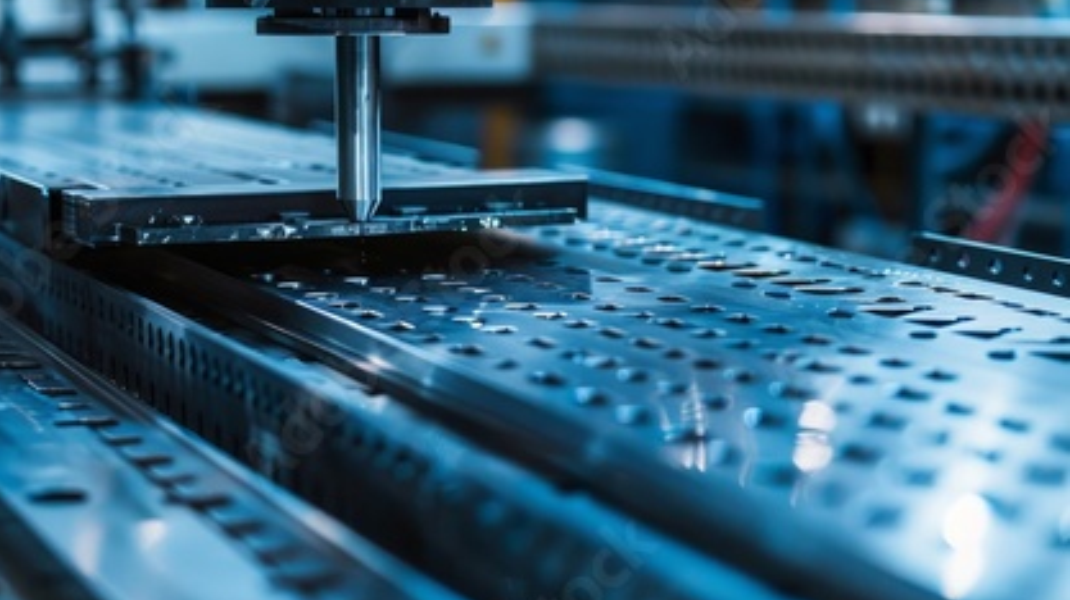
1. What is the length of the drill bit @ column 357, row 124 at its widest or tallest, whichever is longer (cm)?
7.5
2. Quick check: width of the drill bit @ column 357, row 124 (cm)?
1.7
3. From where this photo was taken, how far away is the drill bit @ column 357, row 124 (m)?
1.147
